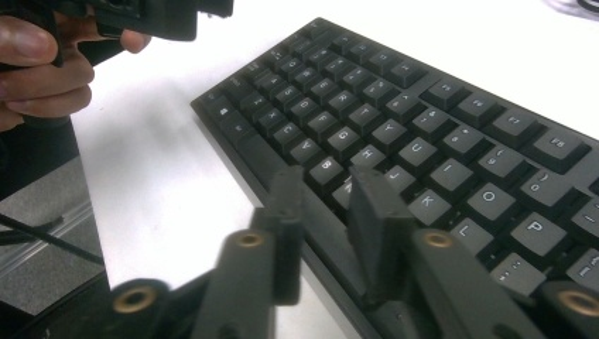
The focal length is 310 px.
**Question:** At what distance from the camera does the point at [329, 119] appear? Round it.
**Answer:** ~7 inches

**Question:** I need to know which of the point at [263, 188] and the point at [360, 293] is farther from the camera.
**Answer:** the point at [263, 188]

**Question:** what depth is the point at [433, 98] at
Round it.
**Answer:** ~6 inches

